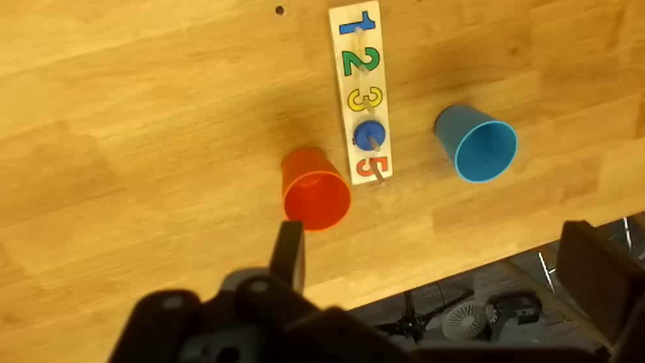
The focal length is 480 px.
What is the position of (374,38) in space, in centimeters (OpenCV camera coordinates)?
(5.7, -15.6, 51.9)

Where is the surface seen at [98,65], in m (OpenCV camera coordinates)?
(-0.224, -0.116, 0.491)

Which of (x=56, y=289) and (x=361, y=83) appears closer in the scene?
(x=361, y=83)

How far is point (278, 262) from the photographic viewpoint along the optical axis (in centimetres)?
12.7

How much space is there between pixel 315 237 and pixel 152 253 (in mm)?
206

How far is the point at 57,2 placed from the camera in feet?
1.50

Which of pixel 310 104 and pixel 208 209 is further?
pixel 208 209

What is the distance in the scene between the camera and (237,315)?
0.363 feet

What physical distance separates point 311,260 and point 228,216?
0.13 m

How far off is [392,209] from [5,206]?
0.45m

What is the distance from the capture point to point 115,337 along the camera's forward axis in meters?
0.66

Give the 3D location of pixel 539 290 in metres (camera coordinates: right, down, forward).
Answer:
(0.730, 0.367, 1.554)

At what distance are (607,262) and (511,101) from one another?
0.51 m

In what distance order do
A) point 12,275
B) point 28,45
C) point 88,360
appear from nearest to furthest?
point 28,45 < point 12,275 < point 88,360

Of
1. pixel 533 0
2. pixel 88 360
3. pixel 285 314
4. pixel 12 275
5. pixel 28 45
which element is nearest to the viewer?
pixel 285 314

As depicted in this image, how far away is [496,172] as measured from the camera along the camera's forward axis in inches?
21.75

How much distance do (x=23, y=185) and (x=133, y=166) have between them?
0.12 meters

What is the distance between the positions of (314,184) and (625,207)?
1.660 feet

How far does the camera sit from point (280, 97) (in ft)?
1.77

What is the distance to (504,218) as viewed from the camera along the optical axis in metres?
0.69

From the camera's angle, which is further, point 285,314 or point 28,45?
point 28,45

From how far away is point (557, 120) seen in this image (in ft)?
2.03

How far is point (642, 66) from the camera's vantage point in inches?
23.71
